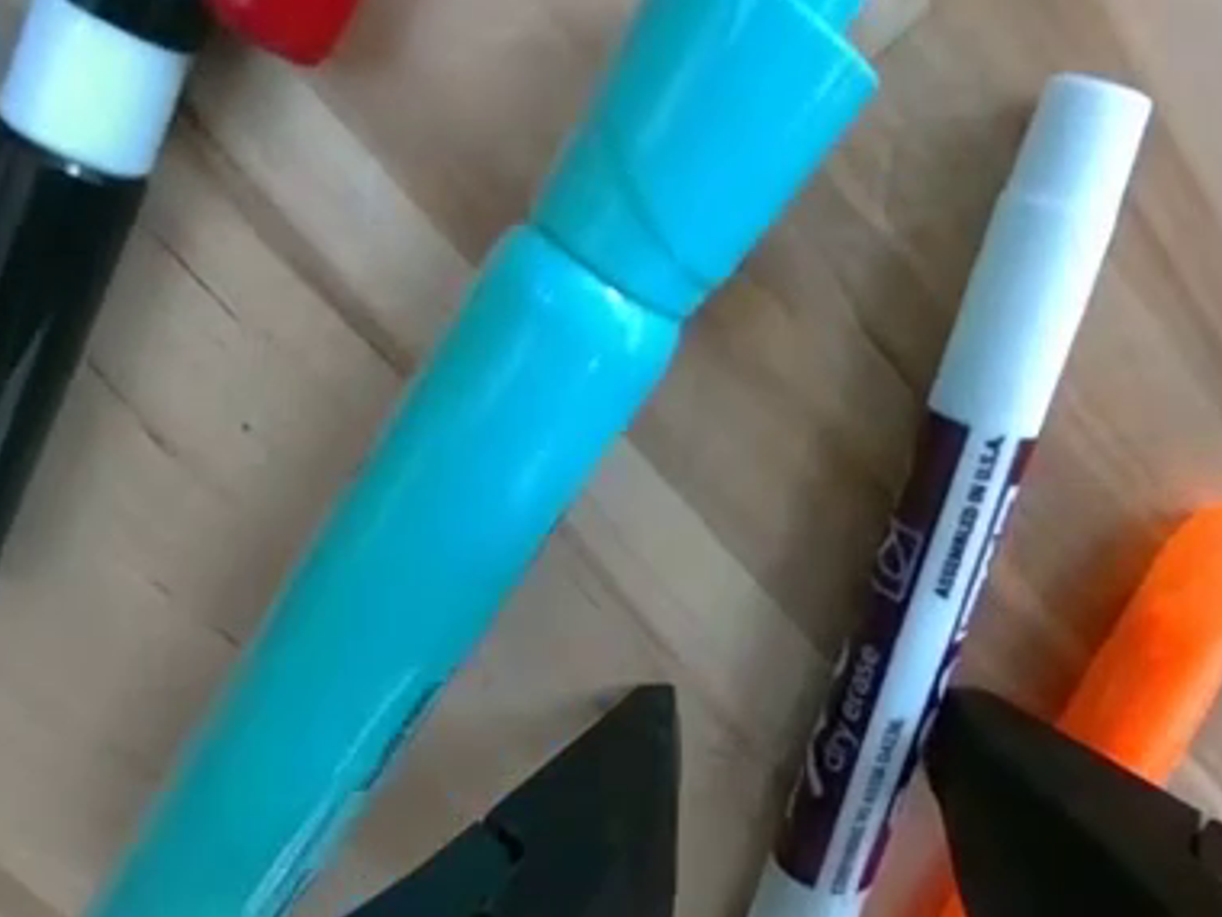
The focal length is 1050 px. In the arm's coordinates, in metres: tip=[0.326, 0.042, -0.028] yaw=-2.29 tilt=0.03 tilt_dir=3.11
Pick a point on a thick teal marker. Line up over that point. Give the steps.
Thick teal marker: at (493, 452)
Going straight down, the gripper lands at: (823, 730)
Gap right in the picture ≈ -0.027 m
Gap up in the picture ≈ 0.036 m
Picture right, in the arm's axes = (cos(yaw), sin(yaw)) = (cos(-2.29), sin(-2.29)) = (-0.659, -0.752)
Picture up, in the arm's axes = (-sin(yaw), cos(yaw)) = (0.752, -0.659)
Move = gap right × picture right + gap up × picture up = -0.027 × (-0.659, -0.752) + 0.036 × (0.752, -0.659) = (0.045, -0.003) m
Goal = tip + move = (0.326, 0.042) + (0.045, -0.003) = (0.371, 0.039) m
Distance to move = √(0.045² + (-0.003)²) = 0.045 m
Lined up before the move (within 0.02 m)? 0.045 ≥ 0.02, so no
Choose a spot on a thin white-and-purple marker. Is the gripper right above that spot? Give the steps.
Thin white-and-purple marker: at (940, 519)
Going straight down, the gripper lands at: (823, 730)
Gap right in the picture ≈ 0.007 m
Gap up in the picture ≈ 0.029 m
Picture right, in the arm's axes = (cos(yaw), sin(yaw)) = (cos(-2.29), sin(-2.29)) = (-0.659, -0.752)
Picture up, in the arm's axes = (-sin(yaw), cos(yaw)) = (0.752, -0.659)
Move = gap right × picture right + gap up × picture up = 0.007 × (-0.659, -0.752) + 0.029 × (0.752, -0.659) = (0.017, -0.024) m
Goal = tip + move = (0.326, 0.042) + (0.017, -0.024) = (0.343, 0.018) m
Distance to move = √(0.017² + (-0.024)²) = 0.029 m
Lined up (within 0.02 m)? 0.029 ≥ 0.02, so no
